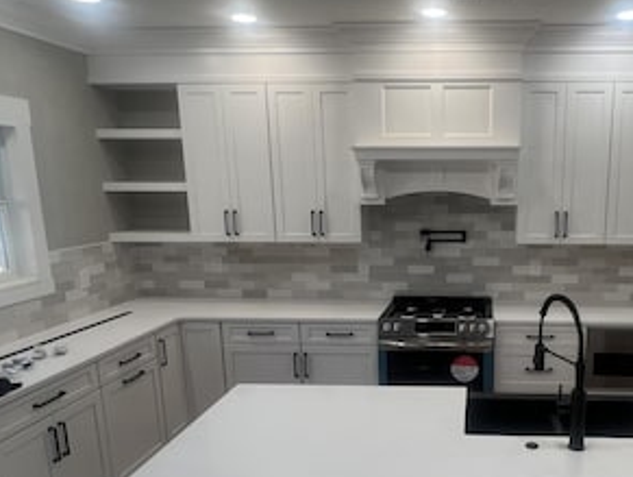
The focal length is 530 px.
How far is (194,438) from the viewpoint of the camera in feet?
5.96

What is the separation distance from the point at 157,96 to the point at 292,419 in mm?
3024

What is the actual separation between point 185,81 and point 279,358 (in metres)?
1.87

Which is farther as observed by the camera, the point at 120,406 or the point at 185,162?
the point at 185,162

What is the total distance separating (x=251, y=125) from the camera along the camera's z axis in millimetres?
3833

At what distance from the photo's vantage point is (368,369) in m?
3.47

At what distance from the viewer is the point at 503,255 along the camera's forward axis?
11.9ft

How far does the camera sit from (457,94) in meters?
3.32

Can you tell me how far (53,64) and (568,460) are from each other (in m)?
3.64

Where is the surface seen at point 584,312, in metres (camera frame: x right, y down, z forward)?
(1.80, 0.49, 3.24)

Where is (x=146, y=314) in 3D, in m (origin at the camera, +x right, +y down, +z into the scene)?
(-1.03, 0.54, 3.92)

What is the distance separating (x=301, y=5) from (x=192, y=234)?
1.68 meters

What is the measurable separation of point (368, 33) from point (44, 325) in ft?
8.37

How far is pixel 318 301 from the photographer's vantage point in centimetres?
405

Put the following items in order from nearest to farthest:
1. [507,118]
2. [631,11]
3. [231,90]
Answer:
[631,11]
[507,118]
[231,90]

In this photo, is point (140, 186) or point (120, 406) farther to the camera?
point (140, 186)

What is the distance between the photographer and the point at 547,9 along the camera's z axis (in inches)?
111

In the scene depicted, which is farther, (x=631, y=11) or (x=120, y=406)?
(x=120, y=406)

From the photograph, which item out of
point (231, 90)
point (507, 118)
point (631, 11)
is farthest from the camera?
point (231, 90)

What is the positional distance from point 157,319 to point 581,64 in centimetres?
312

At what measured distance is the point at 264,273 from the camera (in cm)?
421

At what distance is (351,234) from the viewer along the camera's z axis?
3.70 m

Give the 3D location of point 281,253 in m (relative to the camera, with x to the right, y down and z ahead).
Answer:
(-0.19, 0.14, 4.15)
